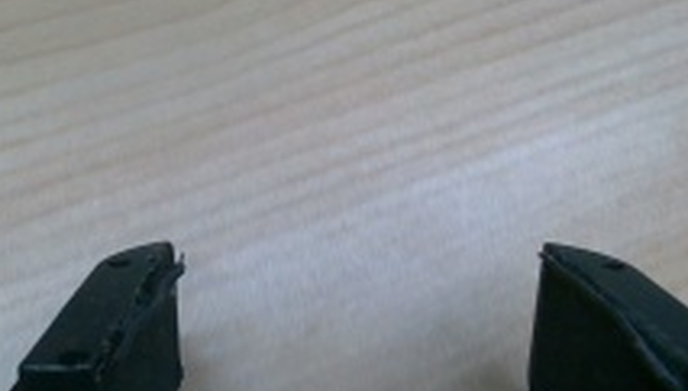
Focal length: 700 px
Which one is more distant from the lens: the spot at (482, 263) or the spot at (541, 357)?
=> The spot at (482, 263), I'd say.
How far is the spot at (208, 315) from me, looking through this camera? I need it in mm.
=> It's 112 millimetres away.
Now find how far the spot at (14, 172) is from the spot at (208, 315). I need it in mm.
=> Roughly 45 millimetres in a straight line.
